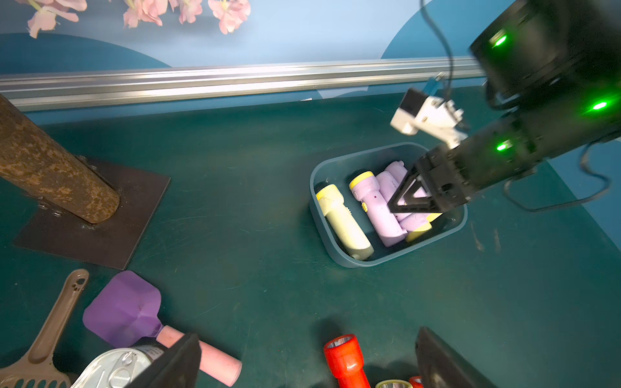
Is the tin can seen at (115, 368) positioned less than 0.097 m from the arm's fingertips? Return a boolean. False
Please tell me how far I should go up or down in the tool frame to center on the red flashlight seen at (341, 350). Move the gripper 17.0 cm down.
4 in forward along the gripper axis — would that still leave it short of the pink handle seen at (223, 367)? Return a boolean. False
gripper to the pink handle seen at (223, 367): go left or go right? That's left.
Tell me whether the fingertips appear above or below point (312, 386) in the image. In the image, the fingertips are above point (312, 386).
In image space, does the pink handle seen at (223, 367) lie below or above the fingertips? The pink handle seen at (223, 367) appears below the fingertips in the picture.
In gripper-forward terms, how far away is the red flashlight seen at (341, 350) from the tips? Something like 9.4 cm.
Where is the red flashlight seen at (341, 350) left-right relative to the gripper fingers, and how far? 4.1 cm right, approximately.
